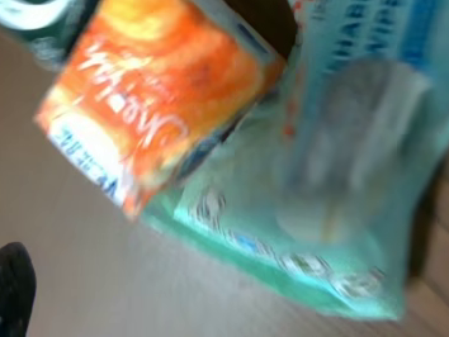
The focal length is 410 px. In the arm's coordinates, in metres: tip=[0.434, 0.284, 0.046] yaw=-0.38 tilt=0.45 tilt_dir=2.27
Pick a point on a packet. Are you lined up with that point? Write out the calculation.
Packet: pixel (174, 66)
Spot straight below the gripper: (250, 242)
Gap right in the image ≈ -0.025 m
Gap up in the image ≈ 0.044 m
Image right, in the arm's axes = (cos(yaw), sin(yaw)) = (cos(-0.38), sin(-0.38)) = (0.929, -0.371)
Image up, in the arm's axes = (-sin(yaw), cos(yaw)) = (0.371, 0.929)
Move = gap right × image right + gap up × image up = -0.025 × (0.929, -0.371) + 0.044 × (0.371, 0.929) = (-0.007, 0.050) m
Goal = tip + move = (0.434, 0.284) + (-0.007, 0.050) = (0.427, 0.334) m
Length of the move = √((-0.007)² + 0.050²) = 0.050 m
Lined up (within 0.02 m)? 0.050 ≥ 0.02, so no
